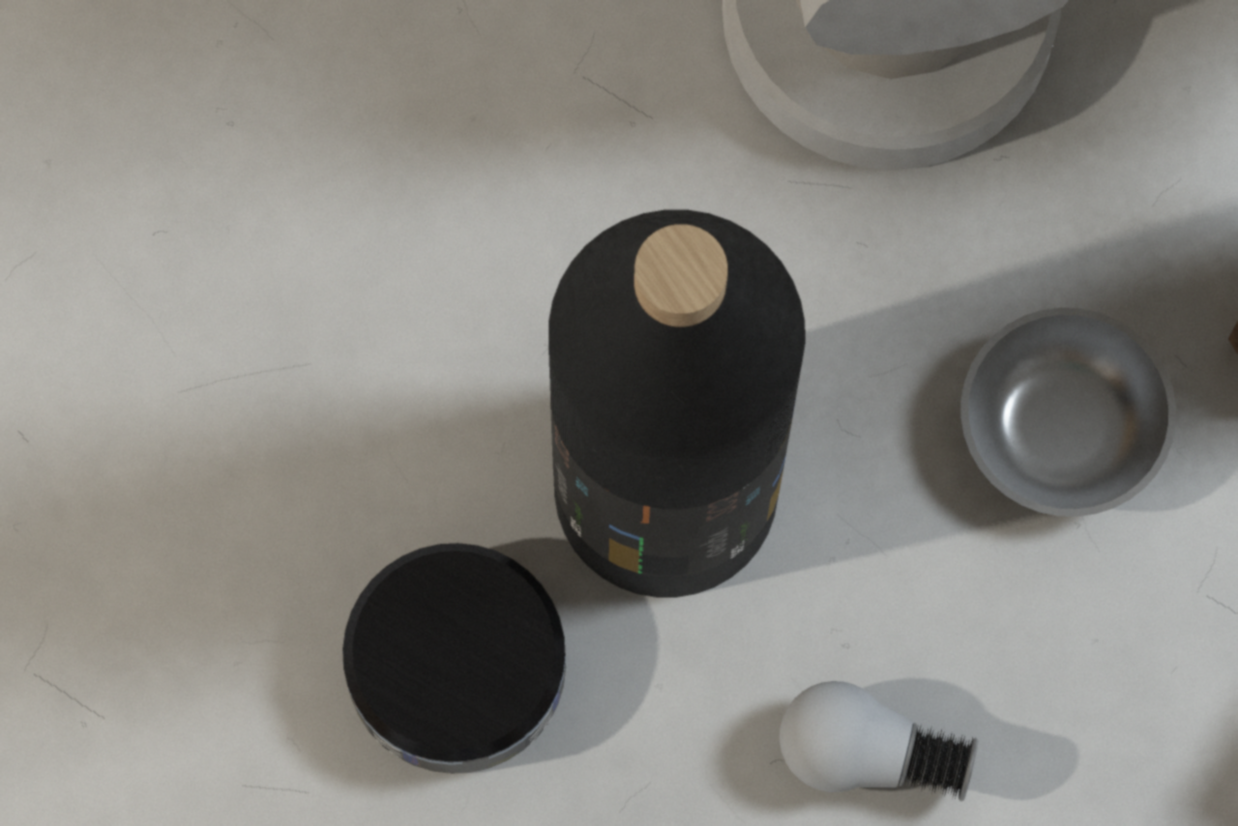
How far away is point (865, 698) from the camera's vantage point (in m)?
1.667

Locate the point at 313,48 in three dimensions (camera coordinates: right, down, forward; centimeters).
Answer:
(-12.3, -14.6, 176.5)

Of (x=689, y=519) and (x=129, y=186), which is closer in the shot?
(x=689, y=519)

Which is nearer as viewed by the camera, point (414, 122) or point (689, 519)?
point (689, 519)

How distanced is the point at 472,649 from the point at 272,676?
8.6 cm

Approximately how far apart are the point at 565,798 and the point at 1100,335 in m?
0.277

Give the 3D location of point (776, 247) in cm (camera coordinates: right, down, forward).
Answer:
(6.2, -6.6, 174.6)

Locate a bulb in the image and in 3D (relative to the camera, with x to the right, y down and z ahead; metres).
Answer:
[867, 744], at (0.094, 0.125, 1.659)

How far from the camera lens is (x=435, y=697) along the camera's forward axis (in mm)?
1665

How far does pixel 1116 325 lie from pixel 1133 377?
0.076ft

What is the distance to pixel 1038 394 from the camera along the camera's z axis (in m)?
1.728

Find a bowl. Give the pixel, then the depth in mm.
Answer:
[1068, 412], 1726 mm

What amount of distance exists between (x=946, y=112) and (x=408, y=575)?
279 mm

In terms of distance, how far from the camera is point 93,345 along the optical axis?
1.735m

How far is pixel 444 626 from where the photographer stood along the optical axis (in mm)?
1672

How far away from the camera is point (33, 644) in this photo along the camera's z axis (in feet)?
5.595

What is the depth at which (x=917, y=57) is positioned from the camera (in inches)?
67.16

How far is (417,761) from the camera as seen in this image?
1.677 metres
